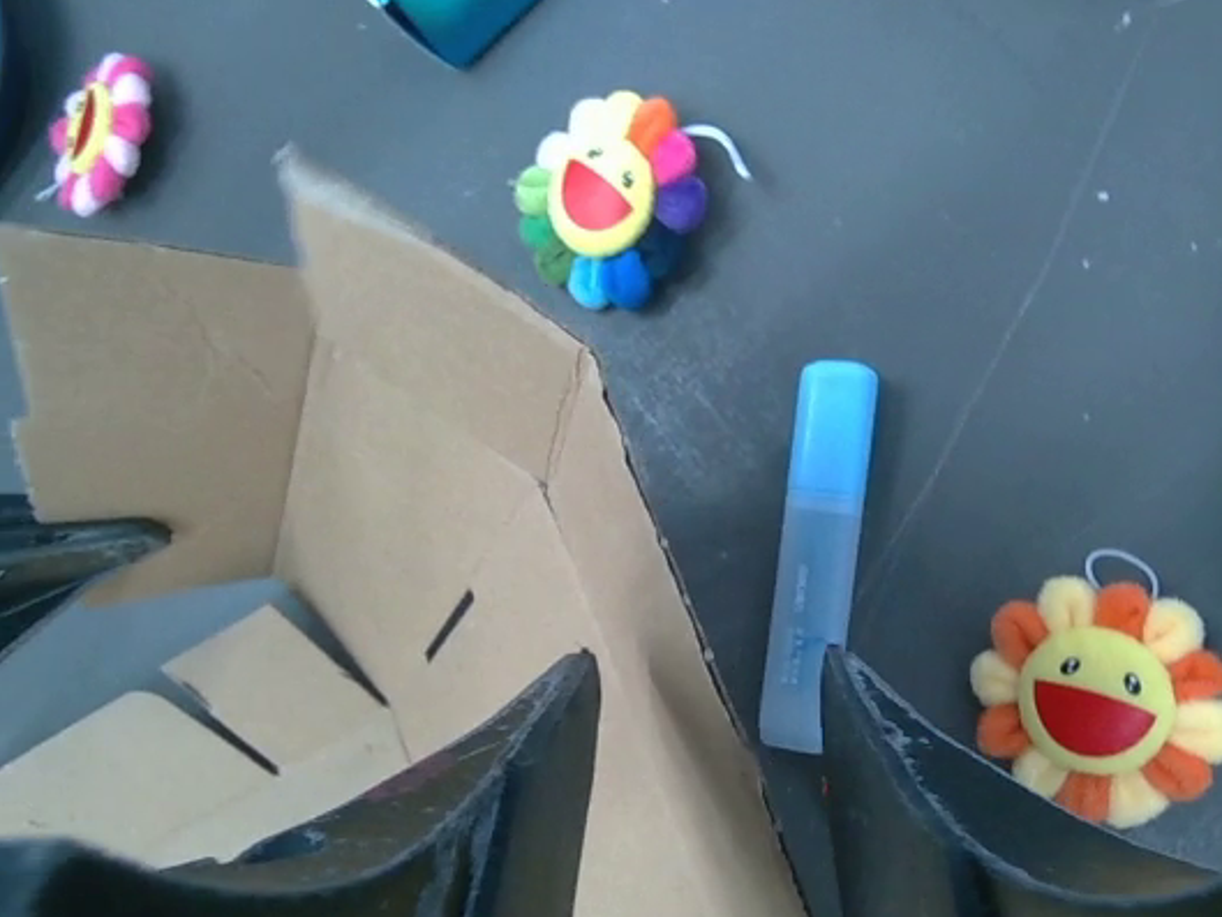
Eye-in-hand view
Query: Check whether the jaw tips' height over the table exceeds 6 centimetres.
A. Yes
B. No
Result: A
